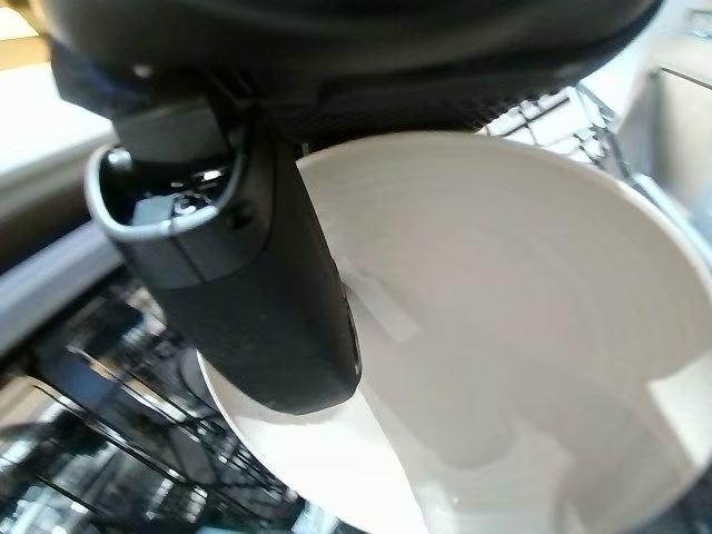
Which is farther out, the spot at pixel (394, 154) or the spot at pixel (189, 312)?
(A) the spot at pixel (189, 312)
(B) the spot at pixel (394, 154)
B
Tell me the distance between the spot at pixel (394, 154) and the spot at pixel (381, 304).
(A) 3.8cm
(B) 10.1cm
(C) 6.2cm
C
Which sits further from the lens, the spot at pixel (507, 496) or the spot at pixel (300, 226)?
(A) the spot at pixel (300, 226)
(B) the spot at pixel (507, 496)
B
Which one is closer up, the spot at pixel (403, 174) or the spot at pixel (484, 264)?
(A) the spot at pixel (484, 264)
(B) the spot at pixel (403, 174)
B
Determine whether the spot at pixel (381, 304) is located at a distance greater than 10cm from the camera.
(A) Yes
(B) No
A
Using depth, how far is the spot at pixel (300, 226) from the spot at pixel (189, 312)?
2.6cm
